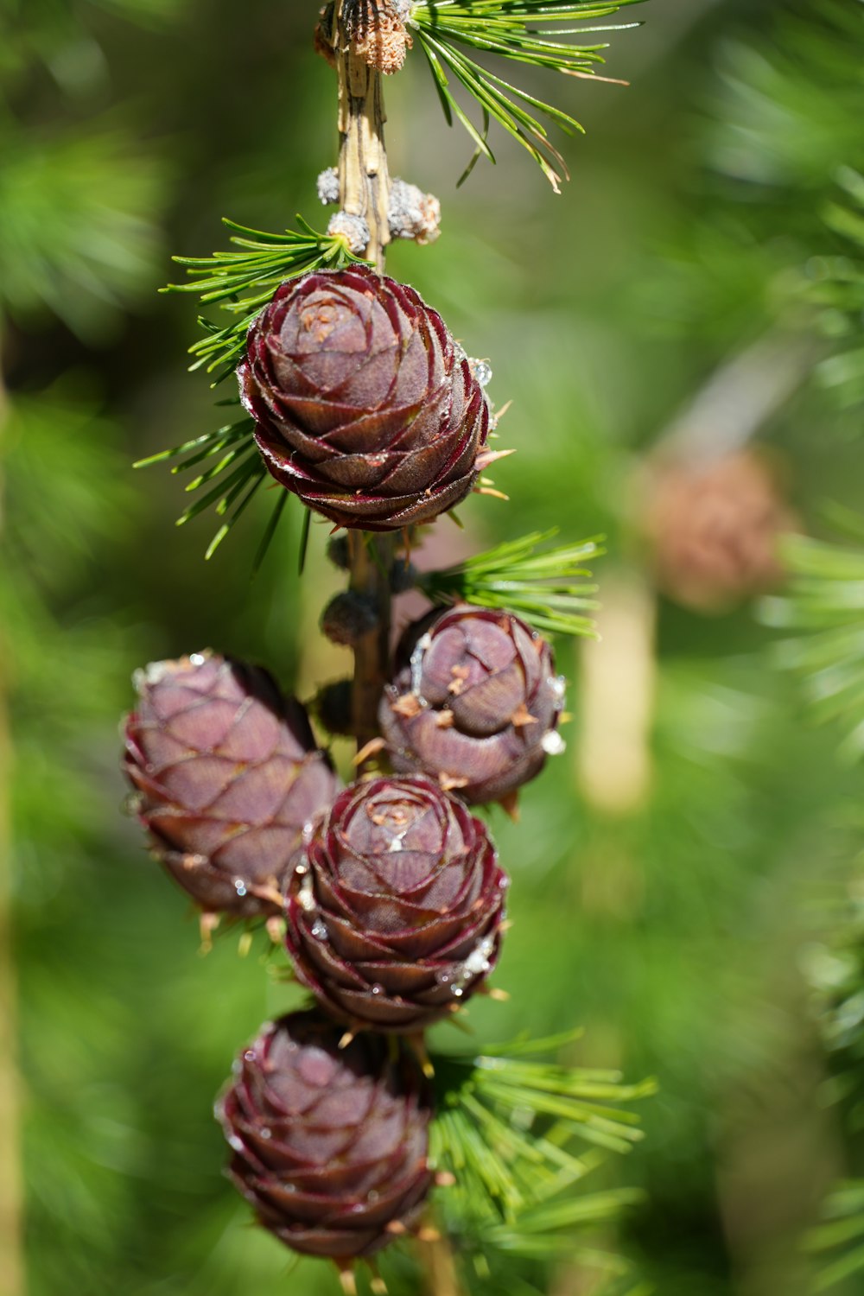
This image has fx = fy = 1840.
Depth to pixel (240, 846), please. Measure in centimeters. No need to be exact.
I'd estimate 19 cm.
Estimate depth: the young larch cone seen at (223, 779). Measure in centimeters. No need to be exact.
Estimated at 19 cm.
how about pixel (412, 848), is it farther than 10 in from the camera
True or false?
False.
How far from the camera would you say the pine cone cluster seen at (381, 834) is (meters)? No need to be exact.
That's 0.18 m.
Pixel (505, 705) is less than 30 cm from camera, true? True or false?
True.
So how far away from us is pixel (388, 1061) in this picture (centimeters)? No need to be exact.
It's about 19 cm away.
